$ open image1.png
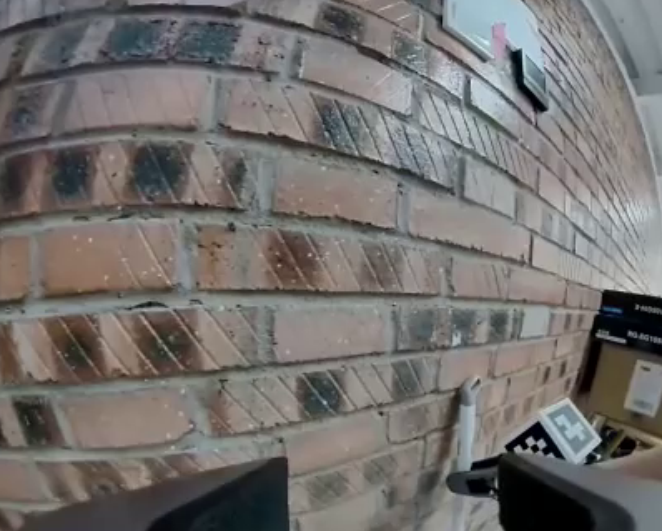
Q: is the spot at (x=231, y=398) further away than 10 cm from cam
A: Yes
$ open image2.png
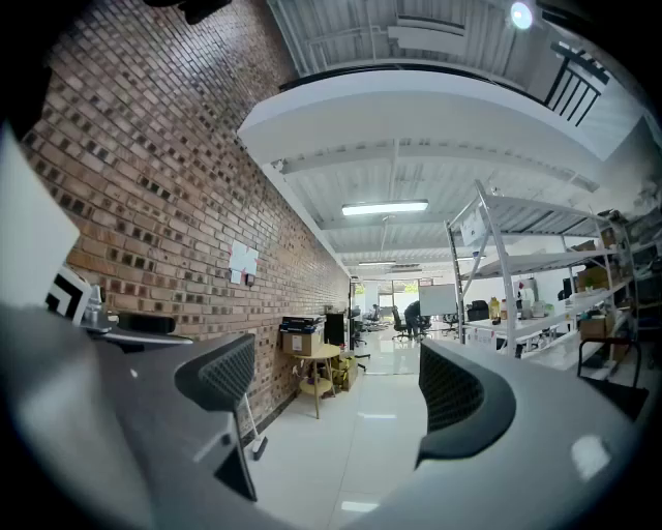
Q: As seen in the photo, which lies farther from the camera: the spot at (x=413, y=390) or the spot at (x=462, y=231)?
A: The spot at (x=413, y=390)
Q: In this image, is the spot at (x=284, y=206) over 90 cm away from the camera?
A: Yes
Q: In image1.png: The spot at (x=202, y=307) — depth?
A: Around 18.3 cm
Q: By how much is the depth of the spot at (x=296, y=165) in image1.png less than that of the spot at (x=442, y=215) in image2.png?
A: 241.3 cm
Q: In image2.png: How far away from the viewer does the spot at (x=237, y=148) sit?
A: Around 99.5 cm
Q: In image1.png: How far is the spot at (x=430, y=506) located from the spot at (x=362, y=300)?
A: Around 36.8 cm
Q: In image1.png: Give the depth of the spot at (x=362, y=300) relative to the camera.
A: Around 22.6 cm
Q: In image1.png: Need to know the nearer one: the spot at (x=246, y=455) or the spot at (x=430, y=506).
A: The spot at (x=246, y=455)
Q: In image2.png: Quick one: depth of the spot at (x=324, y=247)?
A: Around 333.0 cm
